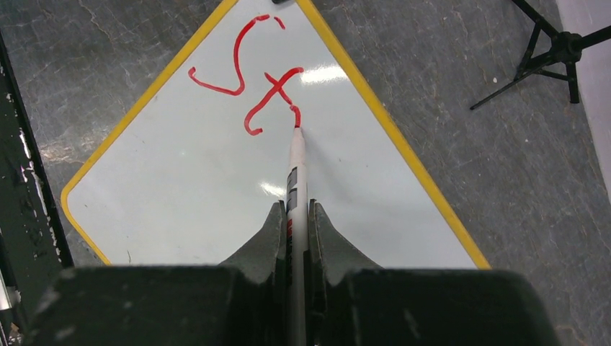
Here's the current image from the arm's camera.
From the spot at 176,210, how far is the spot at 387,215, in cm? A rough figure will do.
roughly 15 cm

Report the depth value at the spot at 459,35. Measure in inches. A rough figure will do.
The camera is 17 in from the spot at 459,35.

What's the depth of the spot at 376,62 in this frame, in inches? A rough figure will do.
The spot at 376,62 sits about 15 in away.

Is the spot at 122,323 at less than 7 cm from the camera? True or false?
True.

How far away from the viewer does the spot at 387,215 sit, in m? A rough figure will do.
0.18 m from the camera.

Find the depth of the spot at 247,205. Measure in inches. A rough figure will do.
Roughly 8 in.

